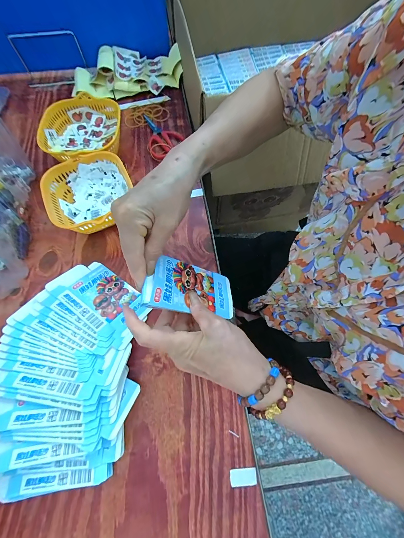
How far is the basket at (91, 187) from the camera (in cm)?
38.9
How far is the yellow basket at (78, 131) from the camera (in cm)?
43.8
